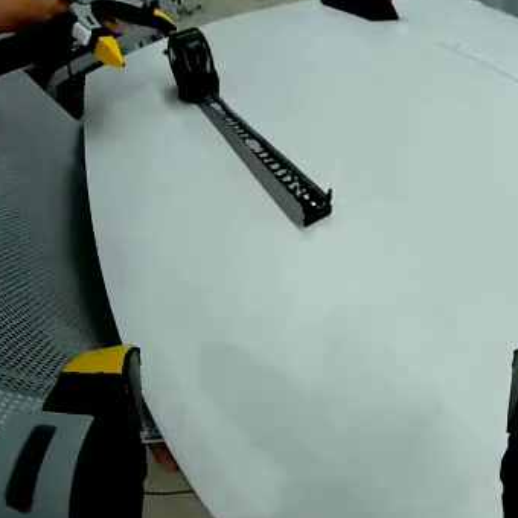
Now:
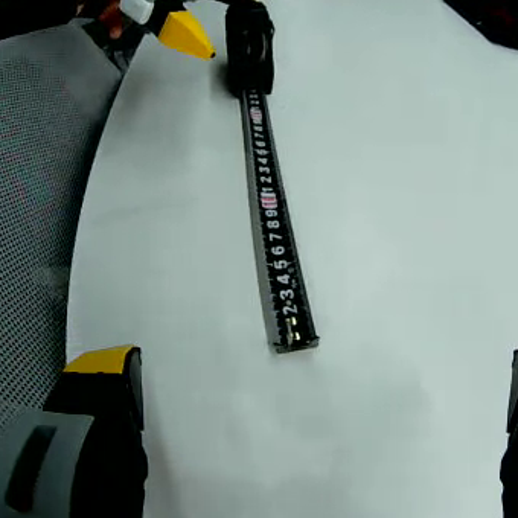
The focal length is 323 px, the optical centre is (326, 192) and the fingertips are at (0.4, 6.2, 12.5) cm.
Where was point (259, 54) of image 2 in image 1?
[205, 65]
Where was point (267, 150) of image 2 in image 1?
[243, 128]
